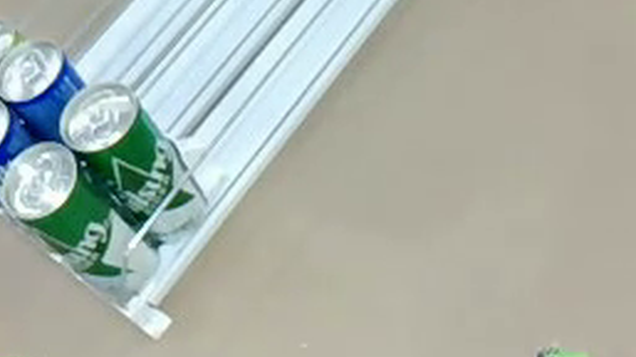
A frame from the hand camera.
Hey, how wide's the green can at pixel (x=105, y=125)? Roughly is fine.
50 millimeters
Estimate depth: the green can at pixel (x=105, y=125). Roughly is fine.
540 millimeters
